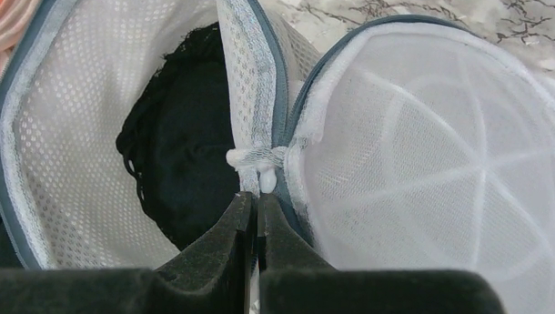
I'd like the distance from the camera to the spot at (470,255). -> 18.6 cm
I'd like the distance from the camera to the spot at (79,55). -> 20.1 cm
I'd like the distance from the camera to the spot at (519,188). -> 19.3 cm
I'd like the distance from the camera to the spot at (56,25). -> 18.7 cm
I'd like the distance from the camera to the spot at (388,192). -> 17.6 cm
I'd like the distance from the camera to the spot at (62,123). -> 20.7 cm
